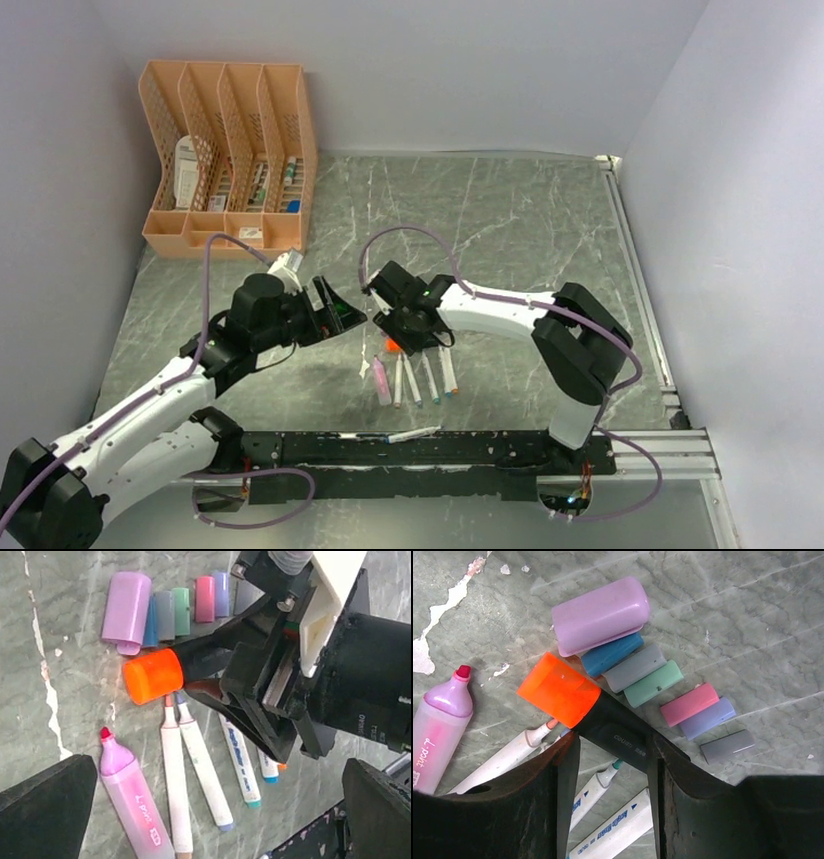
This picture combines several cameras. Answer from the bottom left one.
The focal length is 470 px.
Q1. quick check: point column 64, row 843 or the orange cap at column 153, row 675 closer to cam?
A1. point column 64, row 843

Q2. How much farther from the viewer is point column 255, row 822 than point column 17, row 662, in cm?
A2. around 13.9 cm

Q3. What's the straight distance from point column 166, row 682 over to the orange cap at column 153, row 675, in cm?
A3. around 1.2 cm

Q4. Depth to point column 166, row 682, please. (in cm)
A4. around 28.4 cm

Q5. What is the depth value of point column 10, row 719, in cm?
A5. around 24.0 cm

Q6. Checking: how far is point column 160, row 837 from my camera right now, in cm?
A6. around 29.5 cm

Q7. I'd like the distance from the camera to point column 58, row 688. (in cm)
A7. around 25.7 cm

Q8. How far is point column 160, row 837 away from point column 17, row 662, in cm?
A8. around 13.5 cm

